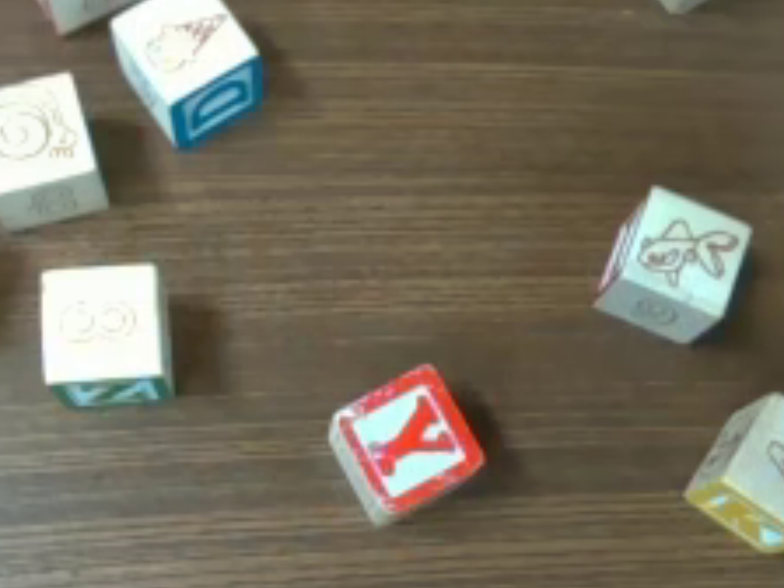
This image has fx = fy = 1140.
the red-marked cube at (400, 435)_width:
3 centimeters
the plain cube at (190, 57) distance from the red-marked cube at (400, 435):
12 centimeters
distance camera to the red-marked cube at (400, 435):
29 centimeters
